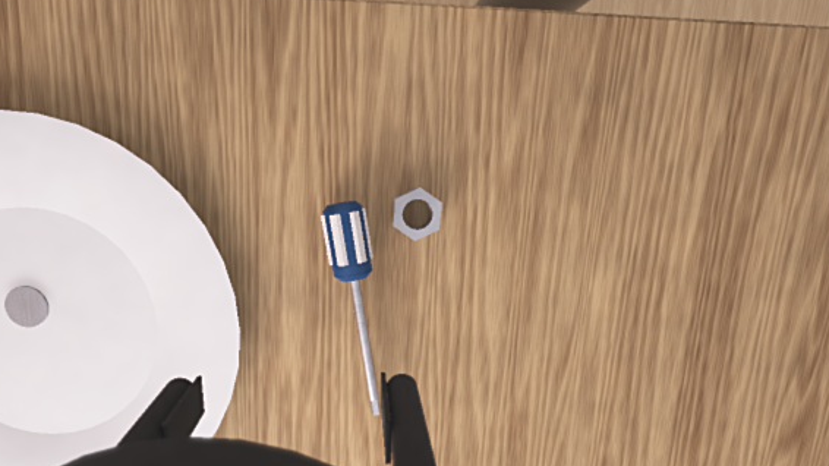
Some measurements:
If the gripper were to line up with the nut, would it shift left or right? Use a full sentence. Compared with the jaws, the nut is off to the right.
Before approaching the point at 95,90, how far must I move horizontally and vertically to be lined up? Use a full sentence. Depth aside, aligning with the point at 95,90 needs a move of 5.0 inches left and 3.5 inches up.
Give the straight-line distance between the coin and the tool tip. Use a full sentence. The straight-line distance between the gripper tips and the coin is 10.1 inches.
